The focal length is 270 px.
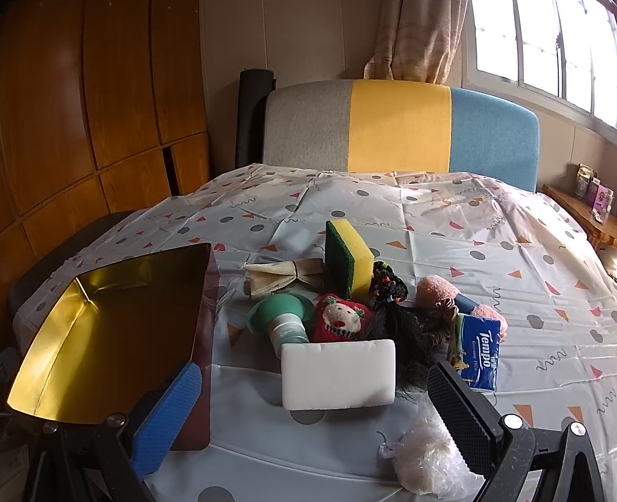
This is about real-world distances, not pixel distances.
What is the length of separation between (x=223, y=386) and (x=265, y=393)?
0.044 m

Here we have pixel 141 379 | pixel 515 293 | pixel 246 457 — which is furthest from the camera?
pixel 515 293

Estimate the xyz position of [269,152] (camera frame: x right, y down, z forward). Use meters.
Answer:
(-0.165, -0.421, 1.100)

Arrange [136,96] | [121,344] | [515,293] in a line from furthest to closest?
[136,96]
[515,293]
[121,344]

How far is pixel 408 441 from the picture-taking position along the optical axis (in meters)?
0.151

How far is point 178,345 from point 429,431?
0.272 m

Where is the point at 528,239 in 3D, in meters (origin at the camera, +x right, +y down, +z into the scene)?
(0.463, -0.041, 0.434)

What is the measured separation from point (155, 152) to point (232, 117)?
482 millimetres

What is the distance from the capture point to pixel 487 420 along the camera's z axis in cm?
5.6

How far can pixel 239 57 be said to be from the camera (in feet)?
3.829

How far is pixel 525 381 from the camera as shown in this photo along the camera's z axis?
203 mm

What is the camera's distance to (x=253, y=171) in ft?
3.008

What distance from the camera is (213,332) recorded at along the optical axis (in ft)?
0.960

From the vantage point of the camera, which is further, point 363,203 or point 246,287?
point 363,203

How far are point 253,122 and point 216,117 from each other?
405mm

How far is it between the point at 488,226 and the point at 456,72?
2.901ft

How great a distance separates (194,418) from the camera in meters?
0.165

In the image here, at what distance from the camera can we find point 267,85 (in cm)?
112.6

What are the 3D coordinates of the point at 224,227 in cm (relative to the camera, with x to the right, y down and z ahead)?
(-17.2, -5.0, 54.1)

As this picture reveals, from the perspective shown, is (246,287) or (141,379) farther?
(246,287)

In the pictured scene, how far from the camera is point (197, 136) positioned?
52.77 inches

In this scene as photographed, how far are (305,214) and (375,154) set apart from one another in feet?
1.762

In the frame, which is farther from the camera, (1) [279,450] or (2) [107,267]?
(2) [107,267]
